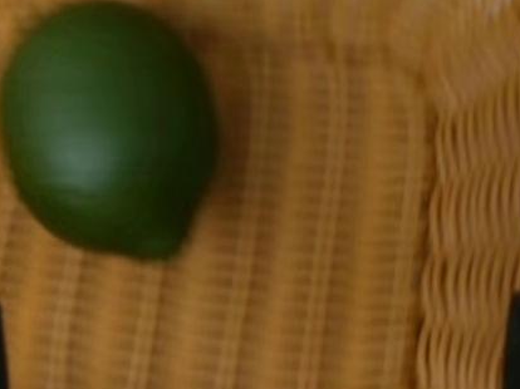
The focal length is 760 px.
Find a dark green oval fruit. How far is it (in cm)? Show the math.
Position in the image: (108, 114)
Edge pixels: (85, 246), (130, 5)
Size in pixels = √((130 − 85)² + (246 − 5)²) = 245 px
True size ≈ 6.9 cm
Depth = focal length × true size / size in pixels = 760 × 6.9 / 245 = 21.4 cm
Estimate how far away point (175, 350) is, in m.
0.241
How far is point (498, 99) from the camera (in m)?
0.208
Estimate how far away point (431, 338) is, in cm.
22.7
